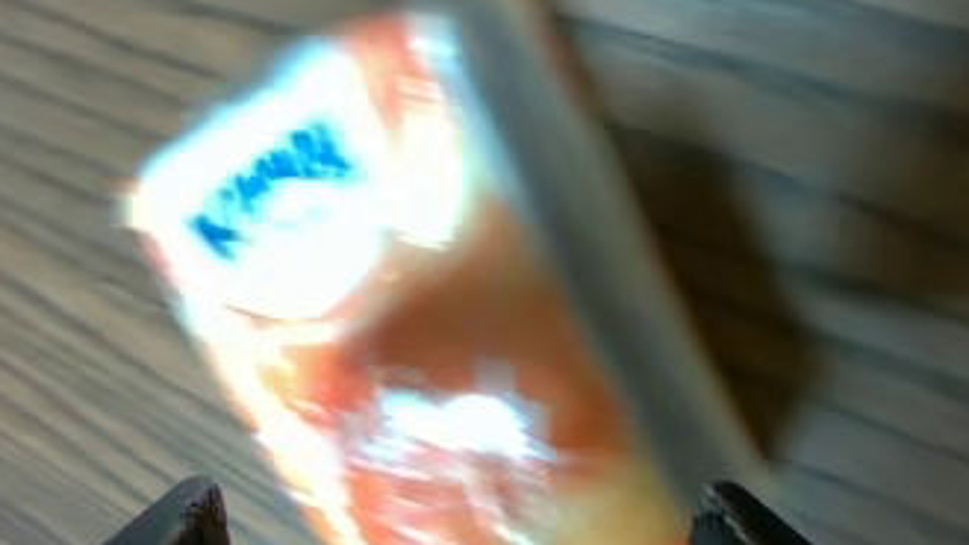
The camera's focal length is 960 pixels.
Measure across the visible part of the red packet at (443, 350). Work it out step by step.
Actual span ≈ 5.2 cm
Opposite edges: (258, 437), (651, 254)
Span in the image = sqrt((651 - 258)^2 + (437 - 254)^2) = 434 px
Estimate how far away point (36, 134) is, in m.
0.158
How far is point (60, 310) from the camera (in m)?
0.172
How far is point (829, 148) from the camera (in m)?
0.104
